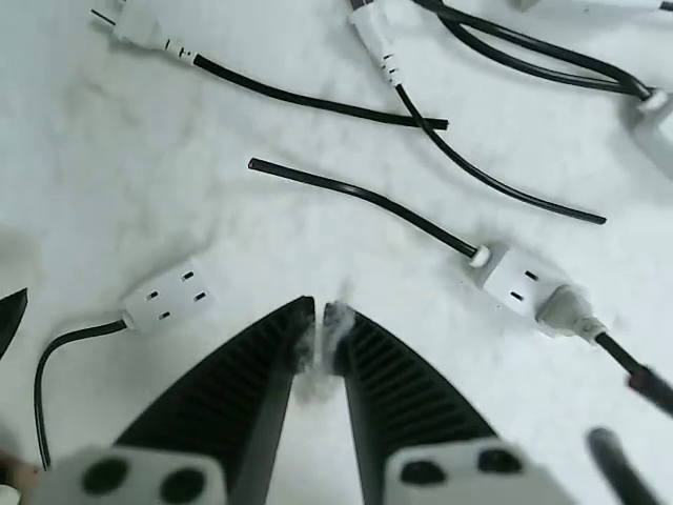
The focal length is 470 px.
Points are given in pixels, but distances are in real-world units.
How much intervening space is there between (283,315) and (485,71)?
0.553 feet

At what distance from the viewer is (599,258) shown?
0.243 meters

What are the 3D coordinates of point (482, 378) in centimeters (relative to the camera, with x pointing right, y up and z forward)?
(7.4, -6.8, 25.9)

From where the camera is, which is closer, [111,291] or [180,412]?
[180,412]

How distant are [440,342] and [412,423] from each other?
0.556 feet

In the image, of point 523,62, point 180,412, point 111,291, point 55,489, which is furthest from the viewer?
point 111,291

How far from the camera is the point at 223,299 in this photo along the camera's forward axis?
0.837 feet

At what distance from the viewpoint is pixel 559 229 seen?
24.1 centimetres

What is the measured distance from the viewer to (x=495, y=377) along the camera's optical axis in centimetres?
25.8

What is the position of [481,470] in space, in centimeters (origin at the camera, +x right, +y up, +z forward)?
(2.1, -3.4, 7.5)

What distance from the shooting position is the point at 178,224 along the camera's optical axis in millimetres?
248

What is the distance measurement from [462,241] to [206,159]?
13.6 centimetres

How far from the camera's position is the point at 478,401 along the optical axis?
261 mm

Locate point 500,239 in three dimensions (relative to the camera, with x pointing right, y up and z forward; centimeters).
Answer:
(7.9, 0.7, 24.4)

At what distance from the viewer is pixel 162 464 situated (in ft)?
0.242

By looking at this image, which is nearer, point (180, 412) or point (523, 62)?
point (180, 412)

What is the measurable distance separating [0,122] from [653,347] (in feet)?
1.175

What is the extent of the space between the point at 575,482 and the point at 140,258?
0.271m

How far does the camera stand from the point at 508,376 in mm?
258

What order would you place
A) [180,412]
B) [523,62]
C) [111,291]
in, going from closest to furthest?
[180,412] < [523,62] < [111,291]

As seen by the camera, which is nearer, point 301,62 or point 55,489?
point 55,489

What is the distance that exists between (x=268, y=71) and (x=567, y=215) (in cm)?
16.3

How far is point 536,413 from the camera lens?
0.858ft
